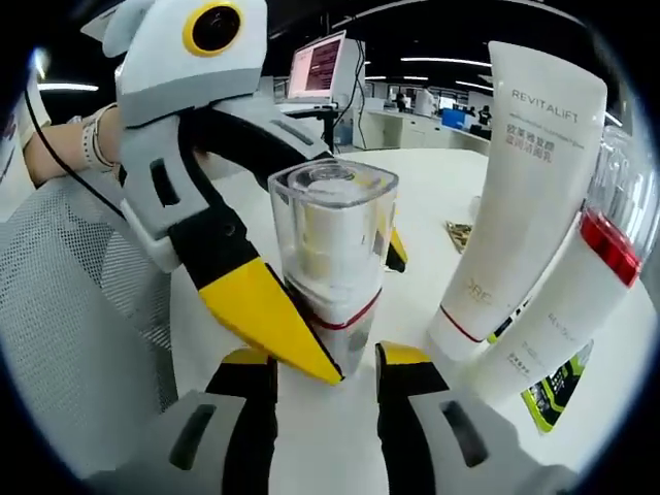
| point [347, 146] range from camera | 3.56 meters. |
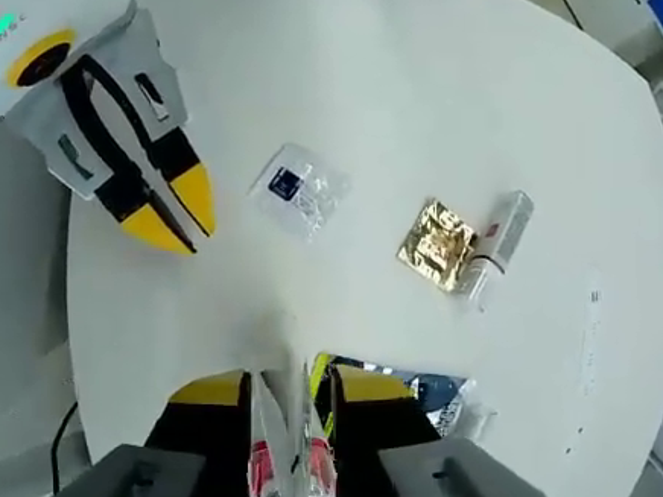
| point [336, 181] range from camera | 0.26 meters. |
